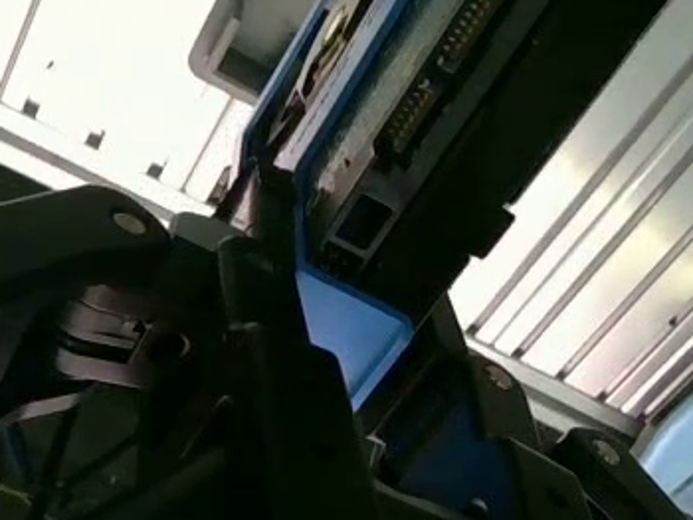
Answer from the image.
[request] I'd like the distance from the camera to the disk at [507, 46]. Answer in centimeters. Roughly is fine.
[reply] 12 cm.
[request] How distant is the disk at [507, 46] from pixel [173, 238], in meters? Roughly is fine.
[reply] 0.06 m.
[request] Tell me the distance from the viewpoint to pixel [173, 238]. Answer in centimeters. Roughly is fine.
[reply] 11 cm.
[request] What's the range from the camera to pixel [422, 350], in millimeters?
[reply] 136 mm.
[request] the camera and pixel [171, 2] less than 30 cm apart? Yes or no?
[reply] No.
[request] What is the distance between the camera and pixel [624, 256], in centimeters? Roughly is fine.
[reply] 53 cm.
